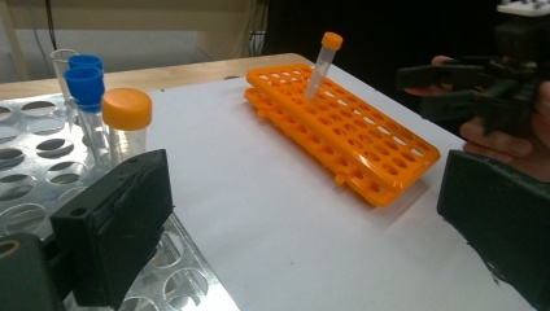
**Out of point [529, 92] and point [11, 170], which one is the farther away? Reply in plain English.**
In this photo, of point [529, 92] and point [11, 170], the more distant one is point [529, 92].

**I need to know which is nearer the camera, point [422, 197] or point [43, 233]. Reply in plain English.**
Looking at point [422, 197] and point [43, 233], what sits nearer the lens is point [43, 233].

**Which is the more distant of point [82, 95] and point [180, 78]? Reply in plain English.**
For point [82, 95] versus point [180, 78], the deeper object is point [180, 78].

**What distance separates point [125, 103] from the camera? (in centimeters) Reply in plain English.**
Seen from the camera, point [125, 103] lies at a depth of 12.2 cm.

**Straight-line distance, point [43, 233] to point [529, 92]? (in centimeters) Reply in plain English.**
The straight-line distance between point [43, 233] and point [529, 92] is 35.4 cm.

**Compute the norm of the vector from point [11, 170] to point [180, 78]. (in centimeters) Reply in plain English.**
Straight-line distance, point [11, 170] to point [180, 78]: 34.1 cm.

